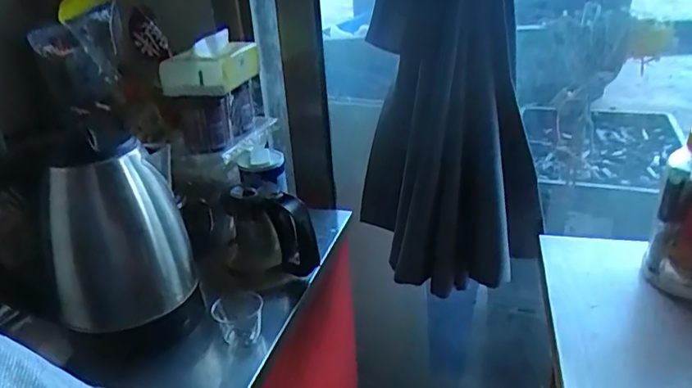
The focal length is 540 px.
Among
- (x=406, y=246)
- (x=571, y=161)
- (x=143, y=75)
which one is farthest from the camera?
(x=571, y=161)

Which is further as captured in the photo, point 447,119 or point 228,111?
point 228,111

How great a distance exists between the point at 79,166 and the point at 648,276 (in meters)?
0.59

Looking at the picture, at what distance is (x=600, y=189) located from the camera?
109.0cm

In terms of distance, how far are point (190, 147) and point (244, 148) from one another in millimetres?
70

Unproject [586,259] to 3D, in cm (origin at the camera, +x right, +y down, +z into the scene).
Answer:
(27.3, 7.4, 60.9)

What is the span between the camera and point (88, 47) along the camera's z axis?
66.2 centimetres

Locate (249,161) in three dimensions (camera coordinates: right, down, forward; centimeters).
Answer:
(-13.0, -4.4, 72.5)

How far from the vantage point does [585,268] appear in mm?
599

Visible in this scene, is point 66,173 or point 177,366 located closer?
point 66,173

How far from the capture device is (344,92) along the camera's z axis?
101.6cm

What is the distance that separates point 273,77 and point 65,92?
0.969 ft

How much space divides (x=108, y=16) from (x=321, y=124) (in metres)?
0.32

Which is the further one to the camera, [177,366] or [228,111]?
[228,111]

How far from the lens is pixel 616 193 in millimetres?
1082

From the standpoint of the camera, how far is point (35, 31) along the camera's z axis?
2.095 feet

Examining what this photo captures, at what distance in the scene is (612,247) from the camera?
628 millimetres

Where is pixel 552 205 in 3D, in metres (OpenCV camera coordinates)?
(0.417, 0.024, 1.087)

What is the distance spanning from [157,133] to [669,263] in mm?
622

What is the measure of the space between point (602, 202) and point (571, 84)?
10.50 inches

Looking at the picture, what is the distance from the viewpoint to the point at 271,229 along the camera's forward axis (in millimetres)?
654

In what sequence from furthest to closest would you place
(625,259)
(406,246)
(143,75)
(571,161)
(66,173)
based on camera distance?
(571,161) → (406,246) → (143,75) → (625,259) → (66,173)

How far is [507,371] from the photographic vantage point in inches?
45.95
